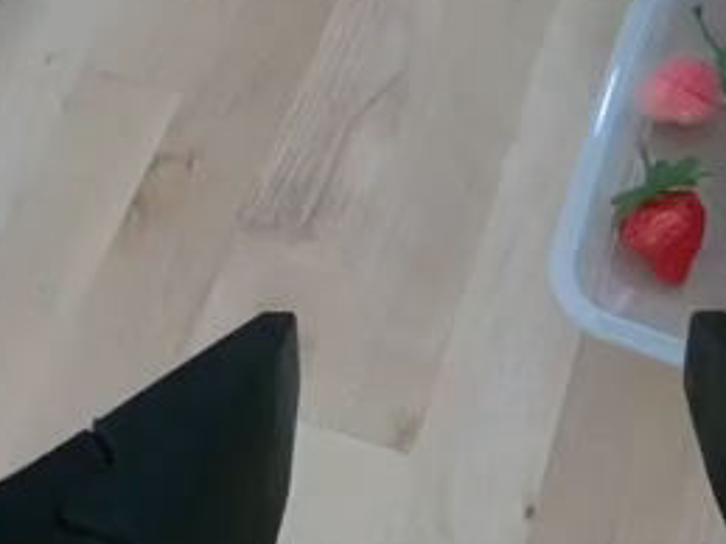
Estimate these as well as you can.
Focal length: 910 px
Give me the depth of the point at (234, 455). I'd estimate 81 millimeters.
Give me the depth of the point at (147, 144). I'd estimate 388 millimeters.
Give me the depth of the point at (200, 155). I'd estimate 383 millimeters.
